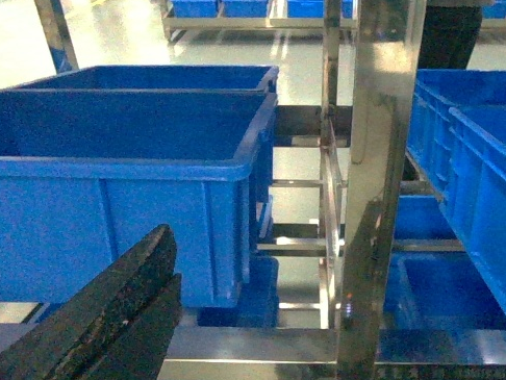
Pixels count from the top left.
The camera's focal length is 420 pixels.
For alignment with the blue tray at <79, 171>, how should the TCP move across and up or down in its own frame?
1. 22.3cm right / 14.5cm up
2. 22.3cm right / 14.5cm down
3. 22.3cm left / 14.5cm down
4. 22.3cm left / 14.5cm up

3. 22.3cm left / 14.5cm down

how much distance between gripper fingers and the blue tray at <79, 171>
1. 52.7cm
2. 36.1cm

2. 36.1cm

